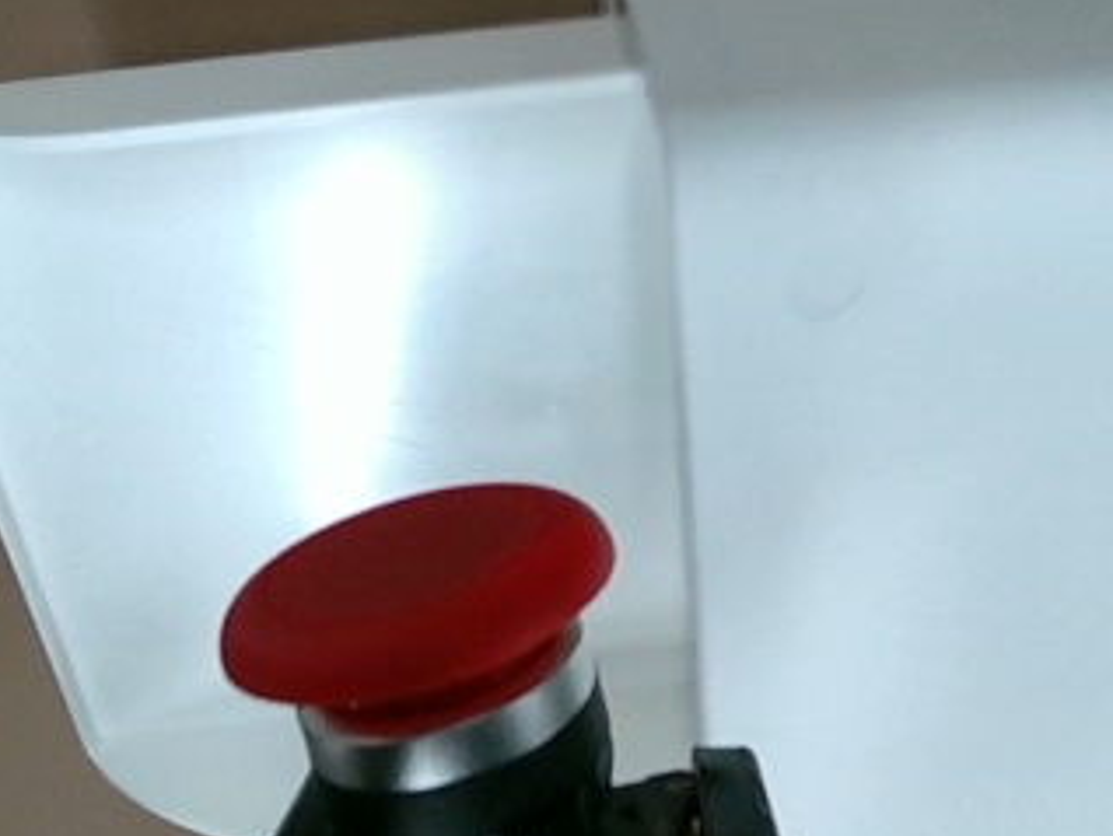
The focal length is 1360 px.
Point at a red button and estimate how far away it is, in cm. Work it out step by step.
Location: (414, 617)
Opposite edges: (232, 676), (614, 549)
Apparent size = √((614 − 232)² + (676 − 549)²) = 403 px
Real size ≈ 3.8 cm
Distance = focal length × real size ÷ apparent size = 1360 × 3.8 ÷ 403 = 12.8 cm
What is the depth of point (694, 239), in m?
0.264
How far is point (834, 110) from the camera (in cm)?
25.7
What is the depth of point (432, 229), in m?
0.406
